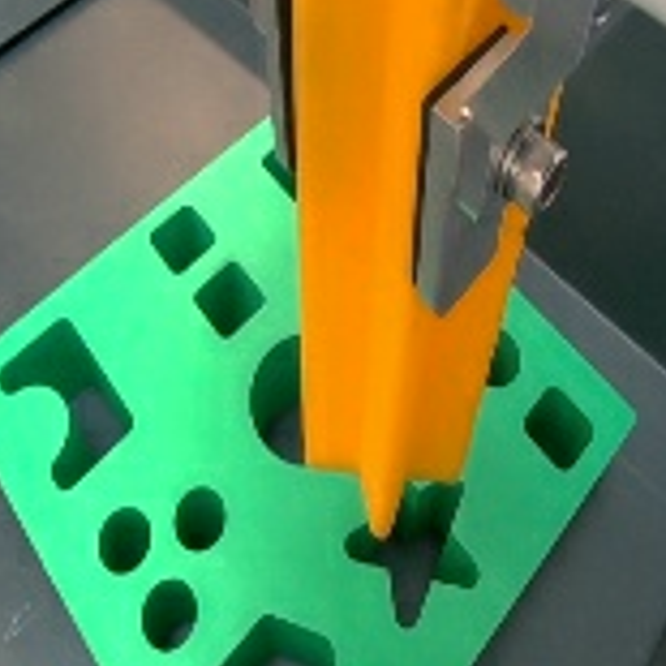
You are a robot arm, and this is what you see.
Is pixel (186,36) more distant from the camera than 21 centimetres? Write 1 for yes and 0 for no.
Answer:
1
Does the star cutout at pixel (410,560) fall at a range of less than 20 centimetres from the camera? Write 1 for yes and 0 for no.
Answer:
0
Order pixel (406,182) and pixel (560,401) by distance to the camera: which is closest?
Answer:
pixel (406,182)
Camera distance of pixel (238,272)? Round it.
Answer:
34 centimetres
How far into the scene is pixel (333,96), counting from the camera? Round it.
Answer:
14 centimetres
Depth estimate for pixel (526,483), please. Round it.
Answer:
29 centimetres
